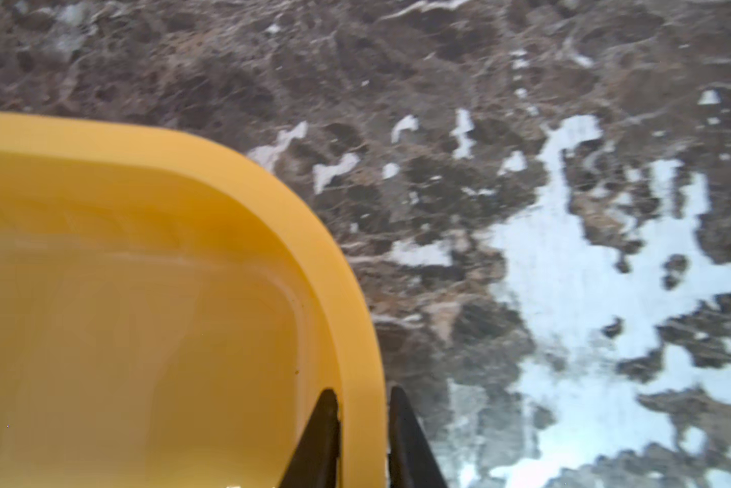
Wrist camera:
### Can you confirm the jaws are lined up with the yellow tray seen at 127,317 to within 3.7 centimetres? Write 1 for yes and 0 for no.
0

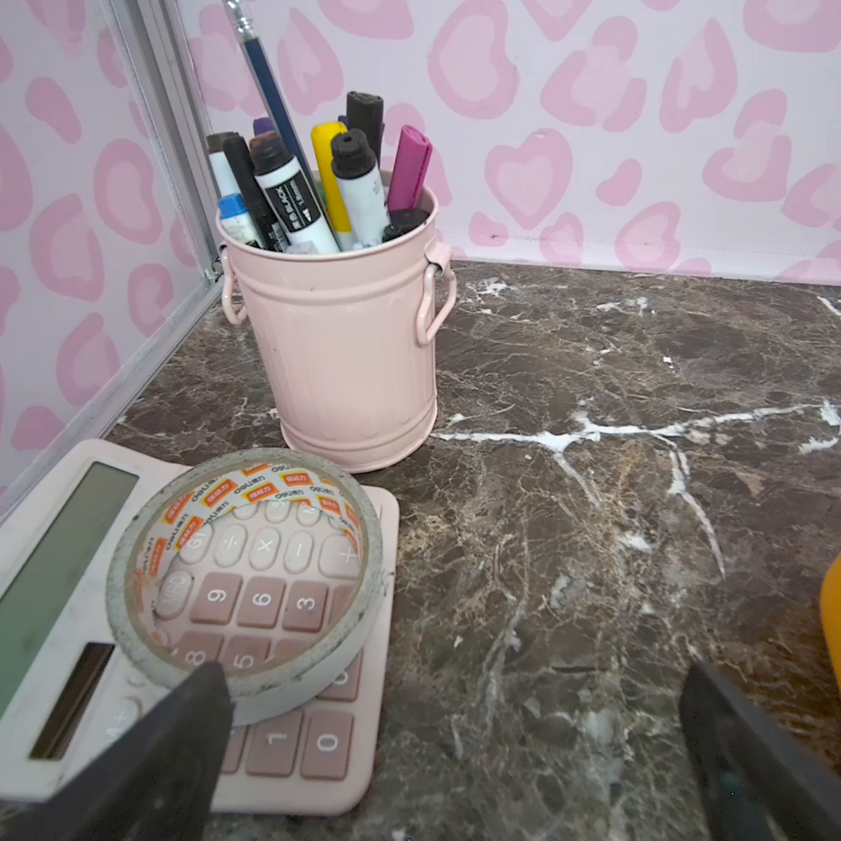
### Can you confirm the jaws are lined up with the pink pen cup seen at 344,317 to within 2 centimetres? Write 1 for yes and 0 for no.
0

